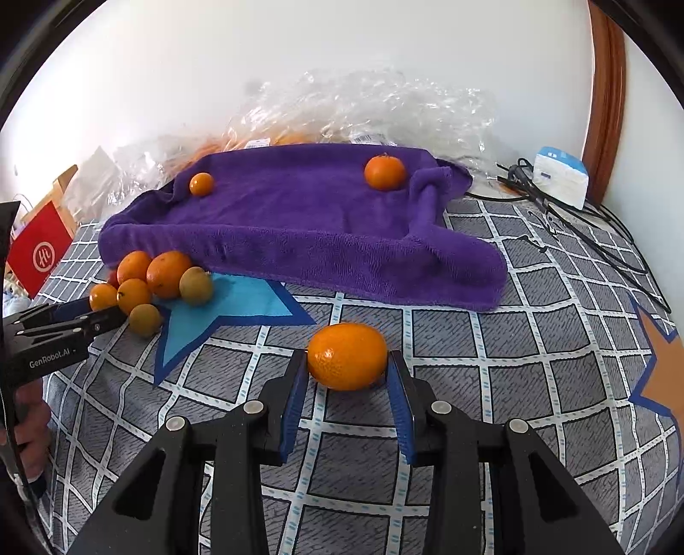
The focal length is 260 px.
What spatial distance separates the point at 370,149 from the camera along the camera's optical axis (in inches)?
11.21

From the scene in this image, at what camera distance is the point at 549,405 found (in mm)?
100

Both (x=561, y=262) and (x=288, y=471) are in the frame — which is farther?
(x=561, y=262)

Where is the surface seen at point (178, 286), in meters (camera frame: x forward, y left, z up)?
(0.168, 0.125, 0.003)

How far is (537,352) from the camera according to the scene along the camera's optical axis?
0.123 meters

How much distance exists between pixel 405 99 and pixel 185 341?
0.400 metres

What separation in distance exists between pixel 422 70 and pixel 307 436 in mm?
504

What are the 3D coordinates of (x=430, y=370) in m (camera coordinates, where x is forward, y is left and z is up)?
(0.128, -0.043, -0.041)

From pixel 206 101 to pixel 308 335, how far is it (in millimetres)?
548

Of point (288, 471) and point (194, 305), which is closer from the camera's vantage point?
point (288, 471)

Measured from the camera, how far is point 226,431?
62 mm

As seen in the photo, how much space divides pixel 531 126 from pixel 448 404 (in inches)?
20.75

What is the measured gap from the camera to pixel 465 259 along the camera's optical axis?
14.2 centimetres

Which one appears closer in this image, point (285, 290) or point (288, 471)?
point (288, 471)

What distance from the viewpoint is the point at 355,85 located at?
1.096ft

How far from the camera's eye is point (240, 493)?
4.2cm

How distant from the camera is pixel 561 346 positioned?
0.122m

